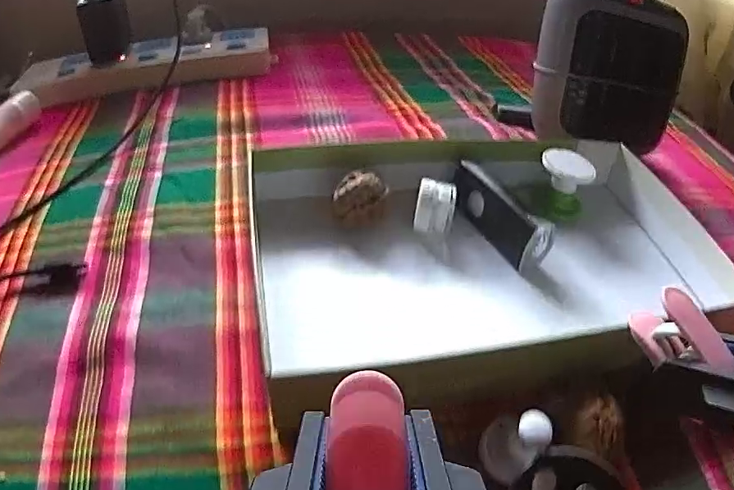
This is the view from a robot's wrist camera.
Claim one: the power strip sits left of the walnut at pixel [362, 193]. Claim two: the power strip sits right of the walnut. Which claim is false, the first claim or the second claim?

The second claim.

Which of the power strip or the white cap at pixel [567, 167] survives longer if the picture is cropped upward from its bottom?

The power strip.

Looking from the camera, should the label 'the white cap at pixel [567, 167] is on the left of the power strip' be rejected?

Yes.

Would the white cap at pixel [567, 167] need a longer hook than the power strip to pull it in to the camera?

No.

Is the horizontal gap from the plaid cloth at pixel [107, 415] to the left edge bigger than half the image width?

No.

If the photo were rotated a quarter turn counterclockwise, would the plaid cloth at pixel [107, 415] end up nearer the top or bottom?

Bottom.

